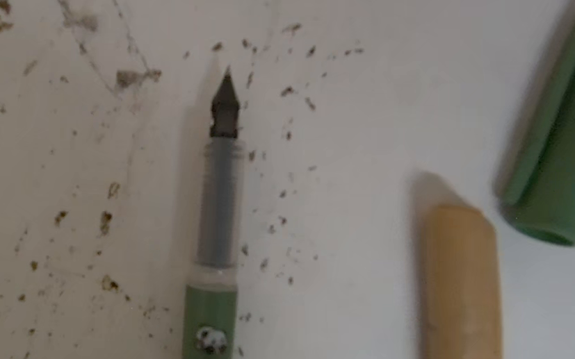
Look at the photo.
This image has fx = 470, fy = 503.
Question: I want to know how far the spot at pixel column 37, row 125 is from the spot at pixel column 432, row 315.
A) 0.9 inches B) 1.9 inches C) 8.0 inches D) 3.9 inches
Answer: D) 3.9 inches

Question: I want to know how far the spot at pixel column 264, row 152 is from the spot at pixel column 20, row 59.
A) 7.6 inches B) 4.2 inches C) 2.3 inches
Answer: C) 2.3 inches

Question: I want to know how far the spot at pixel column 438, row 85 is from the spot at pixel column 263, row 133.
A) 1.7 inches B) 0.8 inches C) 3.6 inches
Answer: A) 1.7 inches

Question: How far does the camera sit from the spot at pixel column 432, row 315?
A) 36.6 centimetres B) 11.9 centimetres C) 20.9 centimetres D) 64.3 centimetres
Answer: B) 11.9 centimetres

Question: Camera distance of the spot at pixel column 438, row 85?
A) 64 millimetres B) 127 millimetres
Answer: B) 127 millimetres

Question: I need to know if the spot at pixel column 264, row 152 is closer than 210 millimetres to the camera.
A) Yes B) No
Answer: A) Yes

